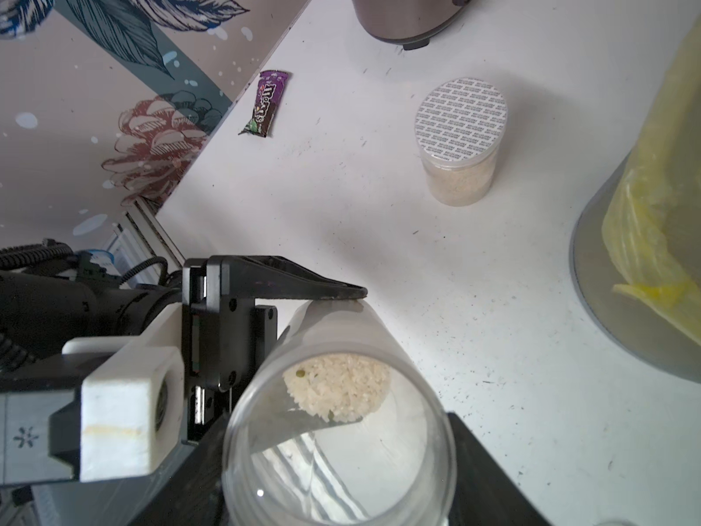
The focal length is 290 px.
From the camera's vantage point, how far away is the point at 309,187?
0.47 meters

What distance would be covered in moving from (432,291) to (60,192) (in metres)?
0.66

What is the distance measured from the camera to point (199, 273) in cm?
16.5

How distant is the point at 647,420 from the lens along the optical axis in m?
0.30

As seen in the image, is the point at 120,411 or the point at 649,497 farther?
the point at 649,497

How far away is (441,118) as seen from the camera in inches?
11.62

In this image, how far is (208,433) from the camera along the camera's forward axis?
0.08m

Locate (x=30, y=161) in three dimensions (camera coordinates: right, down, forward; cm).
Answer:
(-52.1, -15.4, 45.6)

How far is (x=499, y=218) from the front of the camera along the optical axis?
1.237 ft

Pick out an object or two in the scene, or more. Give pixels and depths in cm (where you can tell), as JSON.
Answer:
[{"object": "narrow clear jar", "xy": [340, 340]}, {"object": "wider jar", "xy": [460, 141], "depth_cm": 28.5}]

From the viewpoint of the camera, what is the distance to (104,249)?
61.4cm

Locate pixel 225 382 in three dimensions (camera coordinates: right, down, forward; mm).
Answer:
(-72, 64, 167)

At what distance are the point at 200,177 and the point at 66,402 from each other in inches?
21.84

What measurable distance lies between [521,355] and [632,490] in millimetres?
138

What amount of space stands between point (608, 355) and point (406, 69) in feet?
1.43

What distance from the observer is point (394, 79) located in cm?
46.3

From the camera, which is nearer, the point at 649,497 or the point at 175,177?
the point at 649,497

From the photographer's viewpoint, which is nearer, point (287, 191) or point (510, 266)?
point (510, 266)
